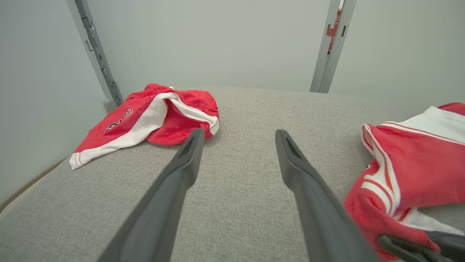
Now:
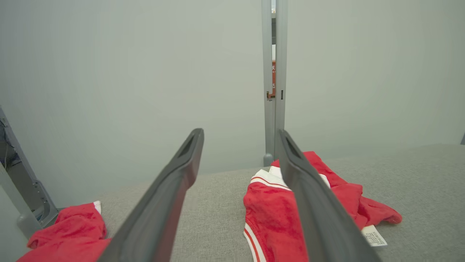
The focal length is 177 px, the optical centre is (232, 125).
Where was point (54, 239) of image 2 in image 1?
[146, 97]
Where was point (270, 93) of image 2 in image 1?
[331, 27]
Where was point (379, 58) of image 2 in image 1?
out of view
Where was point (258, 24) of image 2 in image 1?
out of view
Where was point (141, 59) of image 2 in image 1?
out of view
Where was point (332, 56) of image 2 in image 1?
out of view
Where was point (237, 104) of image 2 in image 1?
[294, 35]
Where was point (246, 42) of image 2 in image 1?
out of view
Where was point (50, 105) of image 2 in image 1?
[128, 14]
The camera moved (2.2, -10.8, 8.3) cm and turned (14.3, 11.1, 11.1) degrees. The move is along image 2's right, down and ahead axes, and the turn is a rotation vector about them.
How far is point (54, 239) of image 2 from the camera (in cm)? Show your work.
Match in image 1: (146, 97)
Lens distortion: too large to triangulate
Estimated depth ≈ 26.0 cm
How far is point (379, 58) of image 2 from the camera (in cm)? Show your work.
Match in image 1: out of view, so can't triangulate
Estimated depth ≈ 63.1 cm
